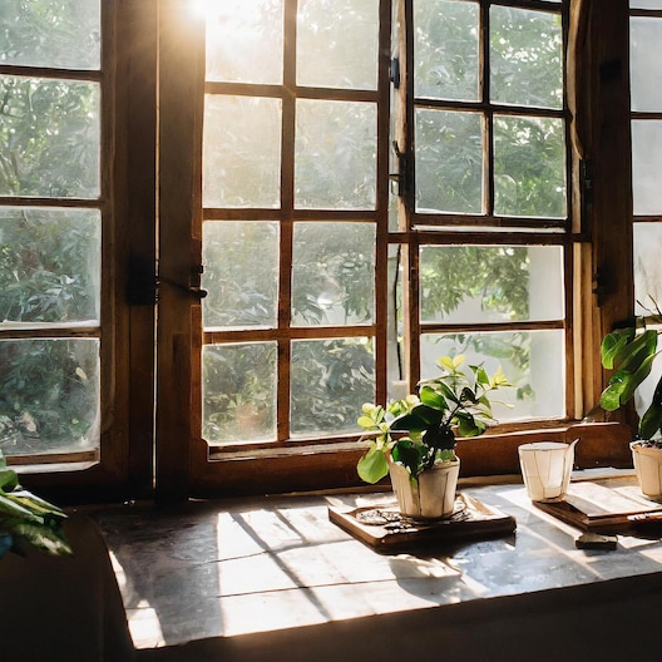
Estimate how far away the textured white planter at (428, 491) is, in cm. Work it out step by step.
Edges: (388, 470), (459, 470)
Actual span: about 15.1 cm
Apparent span = 459 - 388 = 71 px
Focal length: about 850 px
Depth = focal length * actual span / apparent span = 850 * 15.1 / 71 = 180.8 cm
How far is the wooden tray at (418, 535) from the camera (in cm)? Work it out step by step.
Edges: (332, 523), (515, 518)
Actual span: about 38.4 cm
Apparent span = sqrt((515 - 332)^2 + (523 - 518)^2) = 183 px
Depth = focal length * actual span / apparent span = 850 * 38.4 / 183 = 178.4 cm
